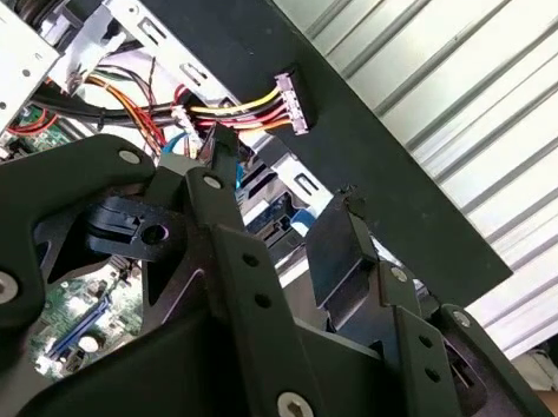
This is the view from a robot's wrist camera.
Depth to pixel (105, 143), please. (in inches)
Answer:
4.2 inches
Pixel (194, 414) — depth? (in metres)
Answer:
0.064 metres
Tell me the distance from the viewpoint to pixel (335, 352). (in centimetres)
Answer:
8.9 centimetres
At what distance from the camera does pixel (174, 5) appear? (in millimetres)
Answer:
175 millimetres
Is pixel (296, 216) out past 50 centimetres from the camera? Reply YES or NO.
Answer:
NO
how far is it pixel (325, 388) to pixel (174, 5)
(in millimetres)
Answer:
151 millimetres
